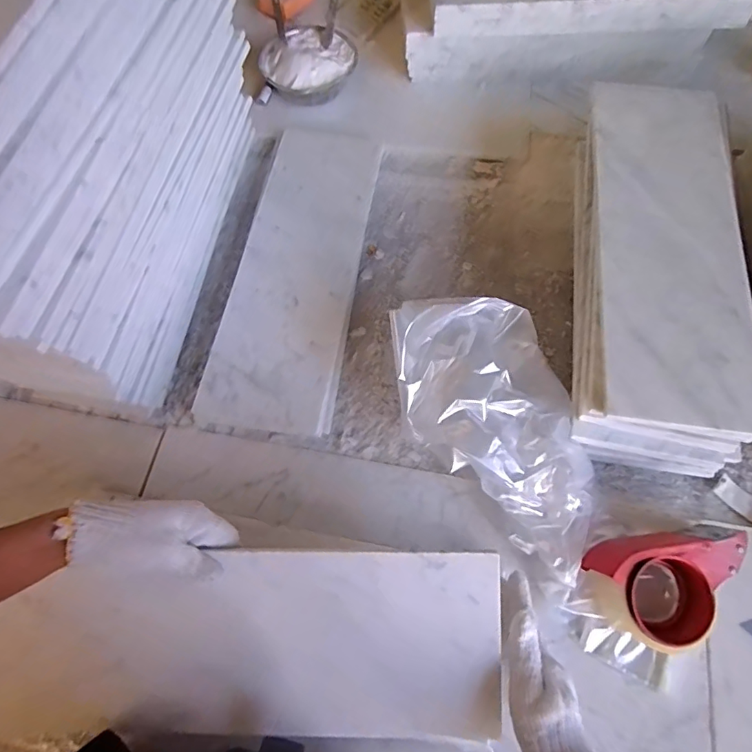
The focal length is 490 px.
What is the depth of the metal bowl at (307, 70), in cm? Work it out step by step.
Edge pixels: (257, 61), (357, 61)
True size ≈ 16.1 cm
Size in the image = 357 - 257 = 100 px
Depth = focal length · true size / size in the image = 490 · 16.1 / 100 = 78.9 cm
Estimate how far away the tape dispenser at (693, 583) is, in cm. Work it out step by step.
Edge pixels: (581, 564), (742, 564)
True size ≈ 15.6 cm
Size in the image = 742 - 581 = 161 px
Depth = focal length · true size / size in the image = 490 · 15.6 / 161 = 47.5 cm
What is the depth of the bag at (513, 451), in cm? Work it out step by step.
Edge pixels: (425, 300), (566, 598)
True size ≈ 34.3 cm
Size in the image = √((566 - 425)² + (598 - 300)²) = 330 px
Depth = focal length · true size / size in the image = 490 · 34.3 / 330 = 50.9 cm
